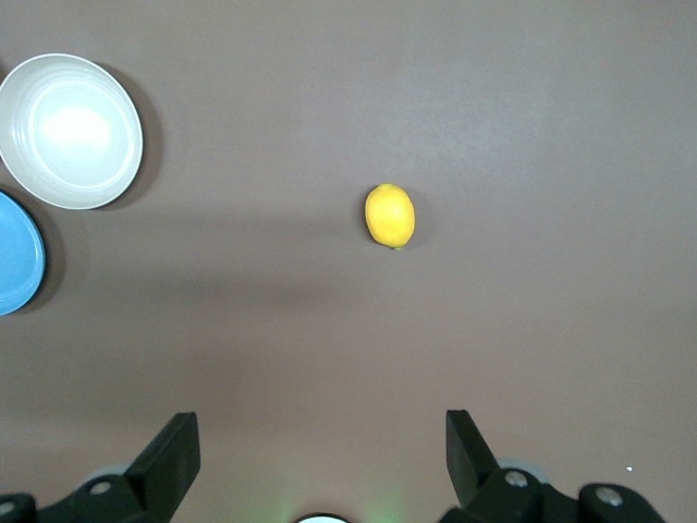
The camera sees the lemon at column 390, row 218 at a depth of 53.5 cm.
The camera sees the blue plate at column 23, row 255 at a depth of 58.9 cm.
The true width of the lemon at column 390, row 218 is 6.1 cm.
